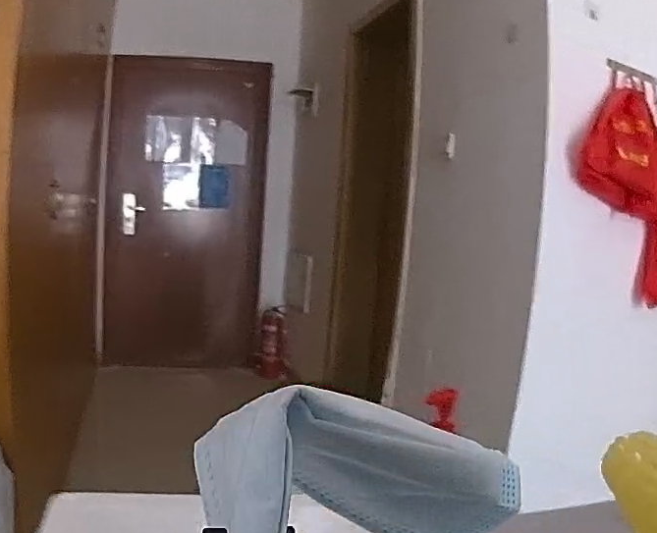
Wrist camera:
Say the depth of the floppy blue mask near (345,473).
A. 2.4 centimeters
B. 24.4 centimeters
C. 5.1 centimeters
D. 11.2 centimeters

D

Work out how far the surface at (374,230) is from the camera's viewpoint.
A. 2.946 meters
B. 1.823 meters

A

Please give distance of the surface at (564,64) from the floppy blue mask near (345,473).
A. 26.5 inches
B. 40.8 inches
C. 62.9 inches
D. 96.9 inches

C

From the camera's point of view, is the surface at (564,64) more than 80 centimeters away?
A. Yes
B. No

A

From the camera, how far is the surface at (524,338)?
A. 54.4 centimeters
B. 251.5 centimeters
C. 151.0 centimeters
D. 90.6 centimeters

C

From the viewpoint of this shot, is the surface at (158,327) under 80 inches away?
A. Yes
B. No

B

